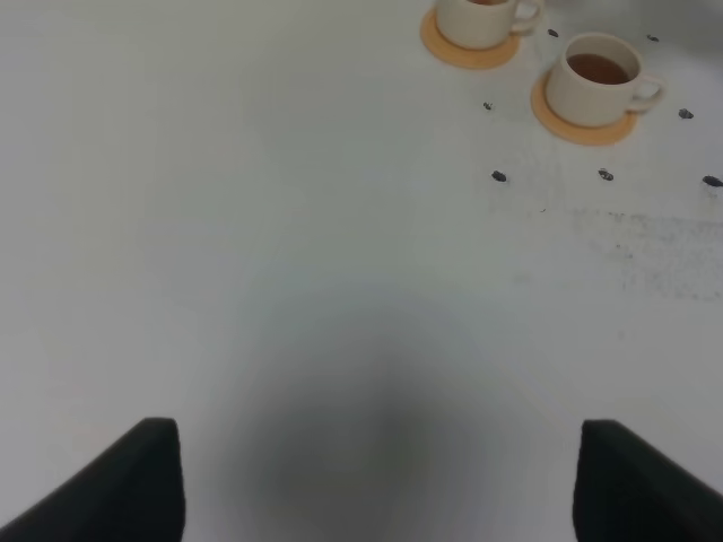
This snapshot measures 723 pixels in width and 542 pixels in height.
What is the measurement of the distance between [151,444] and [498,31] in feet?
1.403

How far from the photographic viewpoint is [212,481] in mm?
303

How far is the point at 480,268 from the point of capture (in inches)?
14.99

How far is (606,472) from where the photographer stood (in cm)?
10.9

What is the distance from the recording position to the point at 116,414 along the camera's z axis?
0.318m

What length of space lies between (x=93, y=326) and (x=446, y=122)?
250 mm

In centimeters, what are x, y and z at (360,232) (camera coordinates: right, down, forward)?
(0.0, -2.0, 39.1)

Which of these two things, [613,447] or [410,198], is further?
[410,198]

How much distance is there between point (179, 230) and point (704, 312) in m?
0.289

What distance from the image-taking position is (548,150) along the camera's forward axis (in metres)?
0.440

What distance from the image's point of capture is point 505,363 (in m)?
0.346

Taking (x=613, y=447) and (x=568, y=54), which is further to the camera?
(x=568, y=54)

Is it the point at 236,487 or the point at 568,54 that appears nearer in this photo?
the point at 236,487

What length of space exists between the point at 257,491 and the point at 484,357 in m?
0.128

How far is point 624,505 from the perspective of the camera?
10.3 centimetres

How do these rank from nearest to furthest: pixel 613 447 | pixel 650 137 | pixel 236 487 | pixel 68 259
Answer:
pixel 613 447 → pixel 236 487 → pixel 68 259 → pixel 650 137

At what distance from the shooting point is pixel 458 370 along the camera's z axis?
34.2 cm

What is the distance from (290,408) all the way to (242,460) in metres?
0.032

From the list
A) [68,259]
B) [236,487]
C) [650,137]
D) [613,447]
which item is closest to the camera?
[613,447]

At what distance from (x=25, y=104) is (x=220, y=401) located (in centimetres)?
24.8

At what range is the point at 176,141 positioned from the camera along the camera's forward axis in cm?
42.6

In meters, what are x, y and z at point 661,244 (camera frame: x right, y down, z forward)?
(0.173, -0.013, 0.399)

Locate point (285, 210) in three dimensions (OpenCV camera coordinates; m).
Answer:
(-0.043, -0.033, 0.398)
